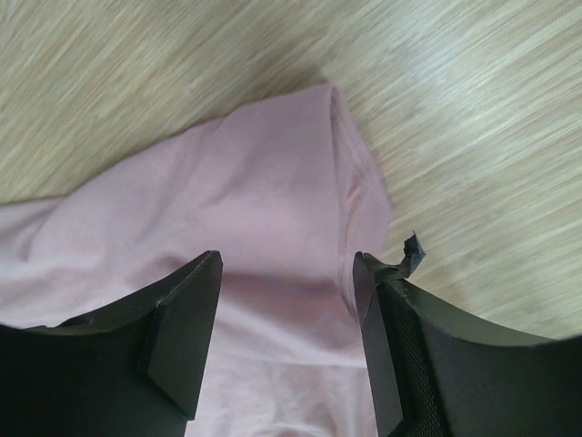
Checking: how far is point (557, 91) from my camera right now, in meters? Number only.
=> 0.187
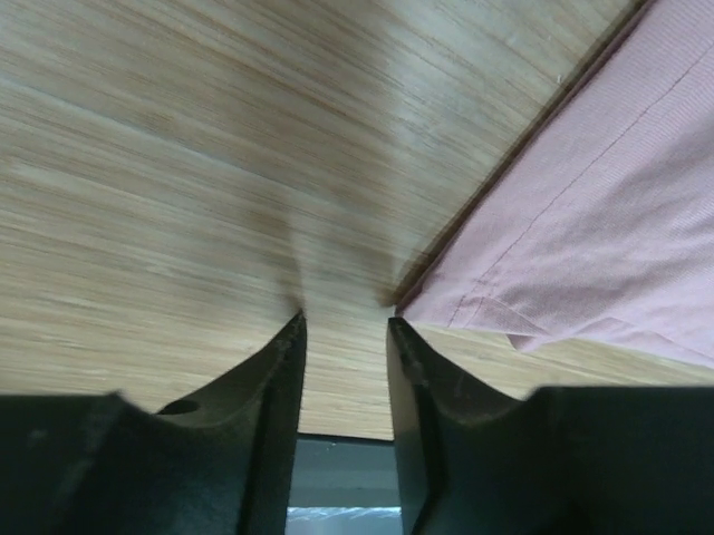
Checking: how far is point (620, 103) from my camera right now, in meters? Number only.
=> 0.103
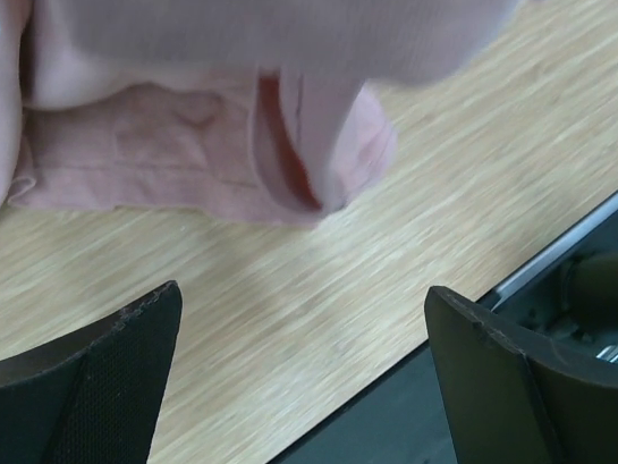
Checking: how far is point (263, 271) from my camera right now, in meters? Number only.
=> 0.280
